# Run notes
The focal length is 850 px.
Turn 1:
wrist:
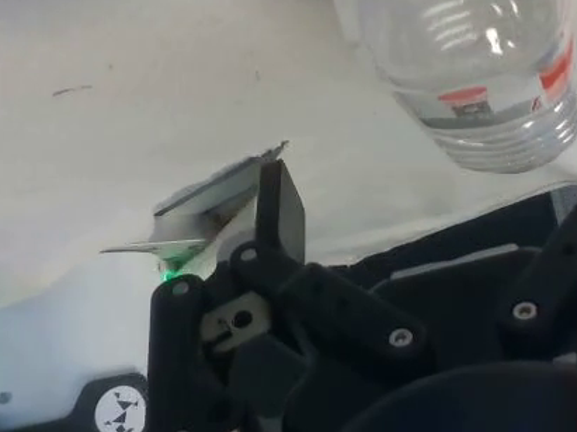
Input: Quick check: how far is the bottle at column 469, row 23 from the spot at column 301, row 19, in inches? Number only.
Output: 4.7
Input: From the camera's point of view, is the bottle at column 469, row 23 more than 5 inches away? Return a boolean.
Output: true
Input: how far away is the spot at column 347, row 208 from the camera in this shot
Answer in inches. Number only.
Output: 27.8
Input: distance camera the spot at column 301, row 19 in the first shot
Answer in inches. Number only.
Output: 12.7
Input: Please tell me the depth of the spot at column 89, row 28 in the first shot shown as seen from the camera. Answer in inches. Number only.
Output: 11.8
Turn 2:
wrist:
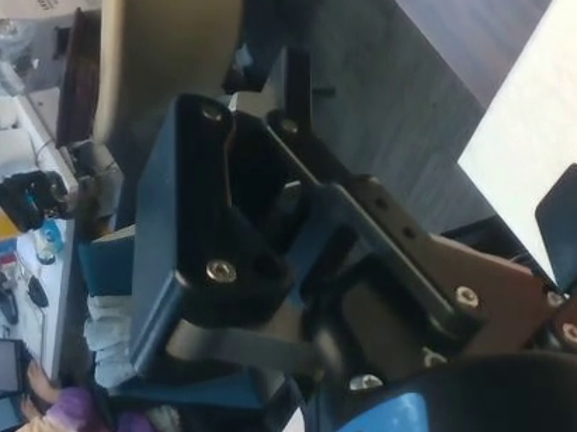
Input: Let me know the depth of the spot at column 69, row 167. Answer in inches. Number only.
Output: 90.4
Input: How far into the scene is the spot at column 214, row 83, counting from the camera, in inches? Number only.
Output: 87.5
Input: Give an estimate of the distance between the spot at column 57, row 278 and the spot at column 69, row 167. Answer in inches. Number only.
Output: 16.9
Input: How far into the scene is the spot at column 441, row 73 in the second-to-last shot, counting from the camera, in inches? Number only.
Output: 9.1
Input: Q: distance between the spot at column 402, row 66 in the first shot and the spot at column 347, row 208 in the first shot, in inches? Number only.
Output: 18.7
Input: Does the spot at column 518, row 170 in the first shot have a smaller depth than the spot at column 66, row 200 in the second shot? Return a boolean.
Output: true
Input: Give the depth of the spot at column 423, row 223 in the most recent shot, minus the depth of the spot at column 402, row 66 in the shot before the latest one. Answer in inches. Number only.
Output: 78.8
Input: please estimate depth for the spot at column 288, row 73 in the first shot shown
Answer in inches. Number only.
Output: 14.8
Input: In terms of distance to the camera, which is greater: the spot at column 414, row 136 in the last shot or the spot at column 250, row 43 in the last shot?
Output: spot at column 250, row 43 in the last shot
